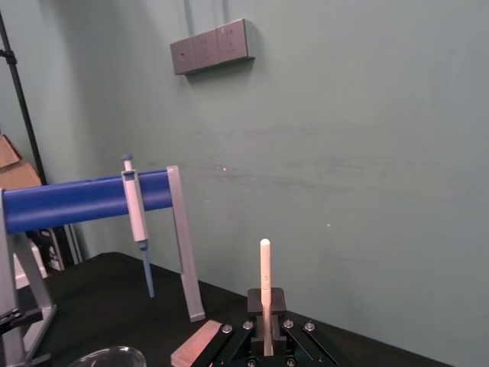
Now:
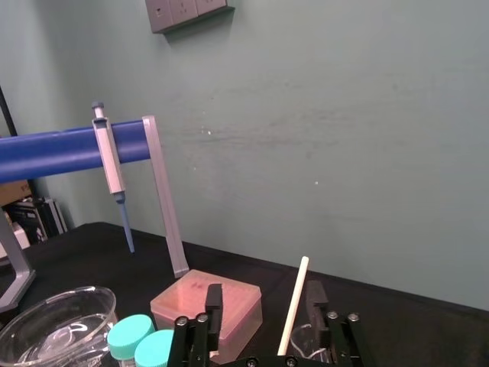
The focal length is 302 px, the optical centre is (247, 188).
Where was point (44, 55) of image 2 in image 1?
[70, 85]
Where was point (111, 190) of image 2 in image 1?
[136, 238]
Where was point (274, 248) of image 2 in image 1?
[284, 285]
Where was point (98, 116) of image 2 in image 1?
[127, 169]
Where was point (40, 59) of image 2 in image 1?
[65, 88]
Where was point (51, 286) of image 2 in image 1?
[71, 323]
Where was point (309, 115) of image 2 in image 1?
[322, 161]
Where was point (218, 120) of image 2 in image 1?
[234, 158]
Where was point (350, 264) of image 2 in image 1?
[359, 306]
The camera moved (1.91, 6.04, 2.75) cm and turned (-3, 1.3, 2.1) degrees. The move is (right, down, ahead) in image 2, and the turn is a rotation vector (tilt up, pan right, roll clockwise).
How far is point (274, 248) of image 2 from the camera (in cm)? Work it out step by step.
In image 1: (284, 285)
Lens distortion: small
With the camera's turn undone = (284, 285) rotated by (3, -1.3, -2.1) degrees = (280, 266)
Shift in y = 266 - 248 = 18 px
Pixels from centre = 266 - 188 = 78 px
Depth = (focal length * move down - pixels from centre * move ahead) / shift = (302 * 6.04 - 78 * 2.75) / 18 = (1824.08 - 214.5) / 18 = 1609.58 / 18 = 89.4 cm
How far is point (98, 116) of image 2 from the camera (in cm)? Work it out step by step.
In image 1: (127, 169)
Lens distortion: small
With the camera's turn undone = (127, 169) rotated by (3, -1.3, -2.1) degrees = (118, 157)
Shift in y = 157 - 116 = 41 px
Pixels from centre = 157 - 188 = -31 px
Depth = (focal length * move down - pixels from centre * move ahead) / shift = (302 * 6.04 - (-31) * 2.75) / 41 = (1824.08 - (-85.25)) / 41 = 1909.33 / 41 = 46.6 cm
